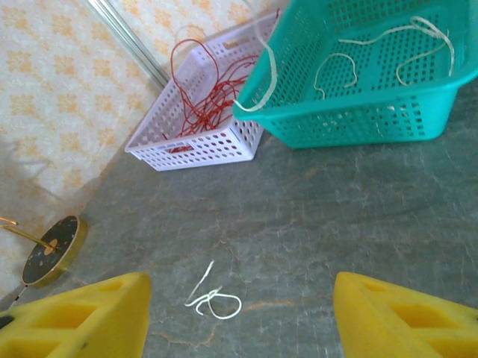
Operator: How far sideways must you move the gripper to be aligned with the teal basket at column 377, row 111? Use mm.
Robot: right: 137 millimeters
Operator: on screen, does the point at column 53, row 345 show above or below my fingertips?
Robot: below
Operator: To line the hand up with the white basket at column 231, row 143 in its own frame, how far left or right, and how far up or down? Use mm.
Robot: left: 16 millimeters; down: 75 millimeters
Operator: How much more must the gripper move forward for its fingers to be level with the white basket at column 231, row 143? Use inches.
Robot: 13.7 inches
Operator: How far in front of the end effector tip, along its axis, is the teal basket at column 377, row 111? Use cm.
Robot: 22.5 centimeters
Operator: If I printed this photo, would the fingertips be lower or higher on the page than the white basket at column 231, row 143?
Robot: lower
